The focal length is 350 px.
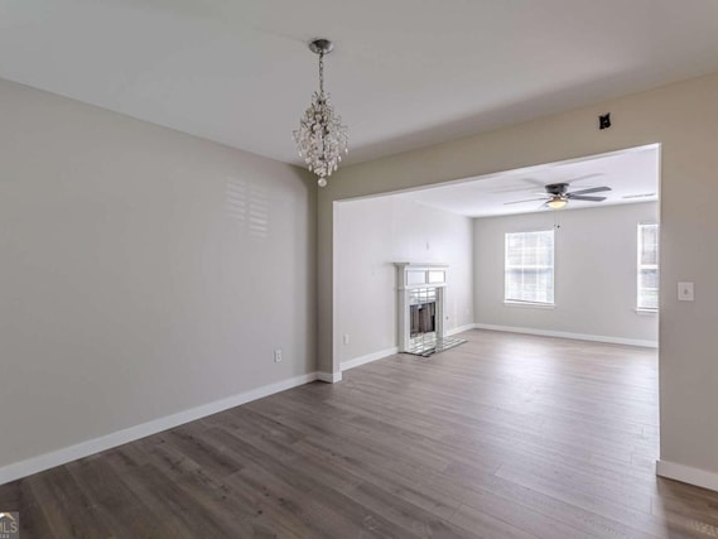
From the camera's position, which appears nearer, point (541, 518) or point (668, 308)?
point (541, 518)

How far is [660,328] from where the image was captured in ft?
8.22

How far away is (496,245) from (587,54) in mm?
6386

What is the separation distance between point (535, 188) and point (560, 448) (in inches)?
149

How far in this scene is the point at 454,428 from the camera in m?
3.10

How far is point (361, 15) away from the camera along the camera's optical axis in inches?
67.4

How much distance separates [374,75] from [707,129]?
7.04ft

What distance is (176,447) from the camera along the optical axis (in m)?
2.72

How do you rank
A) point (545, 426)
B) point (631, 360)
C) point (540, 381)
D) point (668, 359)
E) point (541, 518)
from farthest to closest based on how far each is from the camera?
point (631, 360) → point (540, 381) → point (545, 426) → point (668, 359) → point (541, 518)

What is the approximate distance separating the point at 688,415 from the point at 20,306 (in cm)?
450

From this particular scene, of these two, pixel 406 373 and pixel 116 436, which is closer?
pixel 116 436

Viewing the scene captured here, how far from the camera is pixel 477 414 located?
341cm

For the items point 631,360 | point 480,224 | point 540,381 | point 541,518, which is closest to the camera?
point 541,518

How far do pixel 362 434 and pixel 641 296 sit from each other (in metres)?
6.20

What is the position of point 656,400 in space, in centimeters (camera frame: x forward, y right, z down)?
(379, 305, 135)

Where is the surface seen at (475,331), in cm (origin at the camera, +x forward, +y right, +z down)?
(800, 256, 138)

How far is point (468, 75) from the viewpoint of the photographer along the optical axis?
2282 mm

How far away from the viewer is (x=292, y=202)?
4.16 meters

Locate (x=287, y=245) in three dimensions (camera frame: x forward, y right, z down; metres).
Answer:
(4.11, -0.86, -0.28)

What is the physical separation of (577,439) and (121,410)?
3687 mm

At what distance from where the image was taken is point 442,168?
11.3 ft

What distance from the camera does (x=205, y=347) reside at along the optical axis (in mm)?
3317

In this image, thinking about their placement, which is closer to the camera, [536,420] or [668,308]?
[668,308]
